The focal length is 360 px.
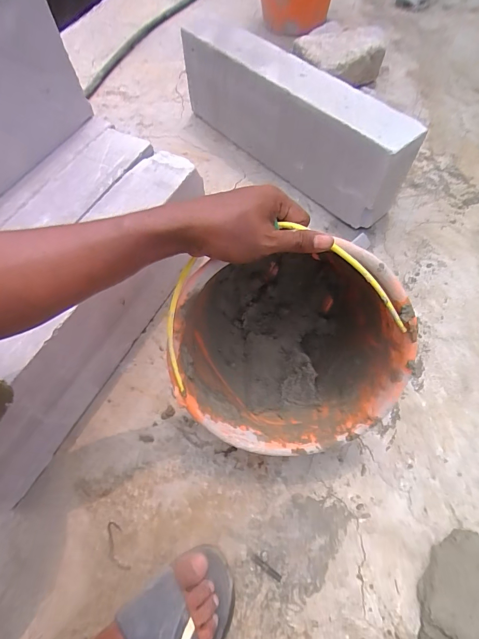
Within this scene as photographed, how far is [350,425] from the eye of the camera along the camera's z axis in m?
0.48

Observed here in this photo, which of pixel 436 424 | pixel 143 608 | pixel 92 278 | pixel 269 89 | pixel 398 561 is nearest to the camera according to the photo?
pixel 92 278

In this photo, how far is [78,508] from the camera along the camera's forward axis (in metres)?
0.55

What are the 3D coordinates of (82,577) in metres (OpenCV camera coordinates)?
(-0.221, 0.364, 0.505)

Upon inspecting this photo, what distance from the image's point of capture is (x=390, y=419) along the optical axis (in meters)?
0.59

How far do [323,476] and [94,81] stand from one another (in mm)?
1266

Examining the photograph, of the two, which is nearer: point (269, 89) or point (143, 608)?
point (143, 608)

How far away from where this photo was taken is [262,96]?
73.2 centimetres

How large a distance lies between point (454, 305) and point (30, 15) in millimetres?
847

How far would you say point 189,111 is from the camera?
3.200 feet

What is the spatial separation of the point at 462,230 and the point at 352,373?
1.575 ft

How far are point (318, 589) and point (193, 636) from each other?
174 mm

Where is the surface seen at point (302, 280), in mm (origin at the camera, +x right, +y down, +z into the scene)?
(102, -63, 578)

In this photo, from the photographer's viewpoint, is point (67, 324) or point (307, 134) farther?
point (307, 134)

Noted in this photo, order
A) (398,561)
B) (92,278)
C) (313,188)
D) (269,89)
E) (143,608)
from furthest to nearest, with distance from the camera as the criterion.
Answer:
(313,188) → (269,89) → (398,561) → (143,608) → (92,278)

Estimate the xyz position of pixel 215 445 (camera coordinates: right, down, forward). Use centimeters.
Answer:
(-3.9, 20.6, 58.3)

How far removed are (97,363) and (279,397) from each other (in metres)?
0.30

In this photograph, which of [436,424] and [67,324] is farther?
[436,424]

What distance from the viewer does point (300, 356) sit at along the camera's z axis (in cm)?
56.2

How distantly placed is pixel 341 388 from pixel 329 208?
0.44m

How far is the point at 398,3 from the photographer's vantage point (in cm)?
112.3

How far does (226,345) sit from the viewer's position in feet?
1.99

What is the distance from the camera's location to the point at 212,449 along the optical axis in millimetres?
580
